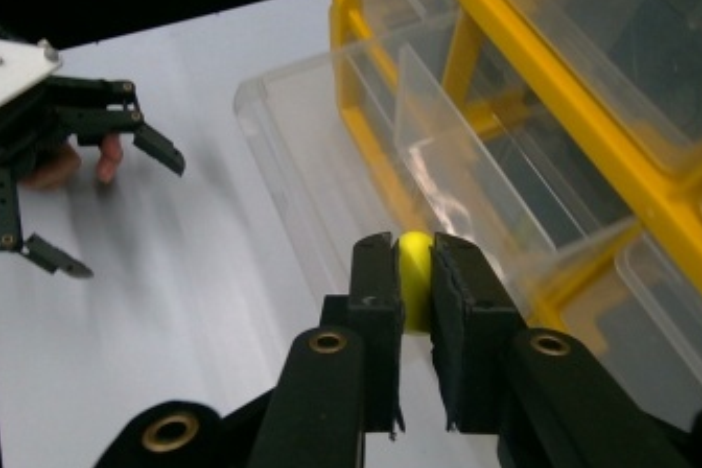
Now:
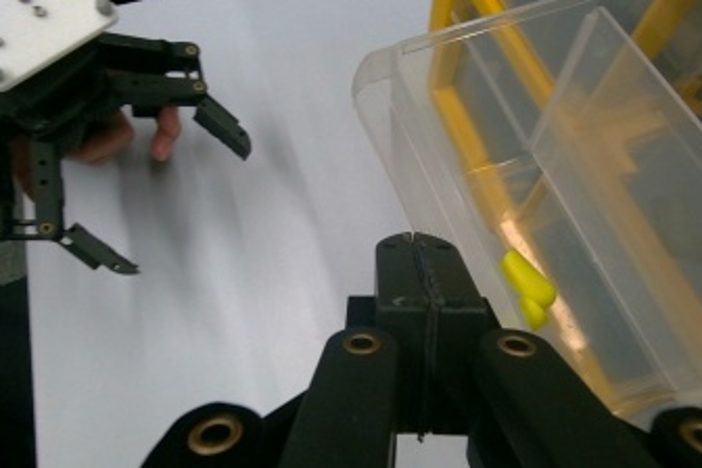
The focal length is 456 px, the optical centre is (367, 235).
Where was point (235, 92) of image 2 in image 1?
[171, 121]
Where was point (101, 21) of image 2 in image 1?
[49, 66]
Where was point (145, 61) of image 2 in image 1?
[87, 98]
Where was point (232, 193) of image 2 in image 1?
[173, 207]
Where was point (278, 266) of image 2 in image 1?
[216, 265]
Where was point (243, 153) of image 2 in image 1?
[178, 170]
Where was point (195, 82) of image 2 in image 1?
[132, 112]
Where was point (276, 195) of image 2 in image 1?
[212, 206]
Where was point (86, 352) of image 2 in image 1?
[46, 352]
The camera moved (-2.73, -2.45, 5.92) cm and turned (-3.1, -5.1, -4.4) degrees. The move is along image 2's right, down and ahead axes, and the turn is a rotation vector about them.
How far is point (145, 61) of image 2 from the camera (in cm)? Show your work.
Match in image 1: (87, 98)
Lens distortion: small
With the camera's turn undone = (87, 98) rotated by (3.1, 5.1, 4.4) degrees = (147, 59)
Parallax in x = 147 - 145 = 2 px, too small to triangulate
Depth ≈ 25.8 cm
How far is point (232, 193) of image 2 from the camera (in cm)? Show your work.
Match in image 1: (173, 207)
Lens distortion: small
With the camera's turn undone = (173, 207) rotated by (3.1, 5.1, 4.4) degrees = (222, 171)
Parallax in y = 171 - 193 = -22 px
Pixels from centre = 171 - 235 = -64 px
Depth = (focal length * move down - pixels from centre * move ahead) / parallax = (456 * (-2.45) - (-64) * 5.92) / (-22) = (-1117.2 - (-378.88)) / (-22) = -738.32 / (-22) = 33.6 cm
